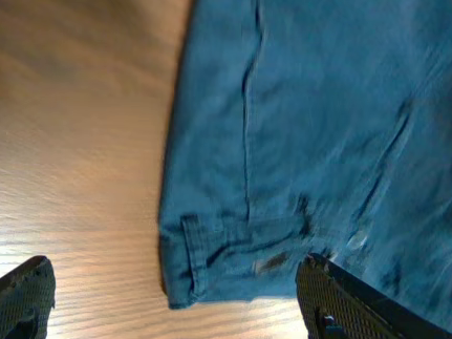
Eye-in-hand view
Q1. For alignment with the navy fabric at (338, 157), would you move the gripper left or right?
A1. Going by the photo, right.

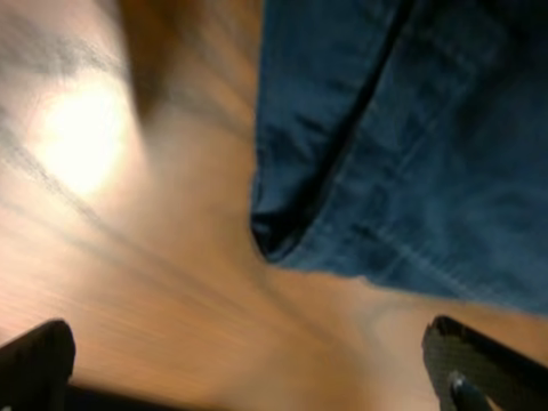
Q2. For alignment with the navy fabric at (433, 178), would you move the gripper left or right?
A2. Going by the photo, right.

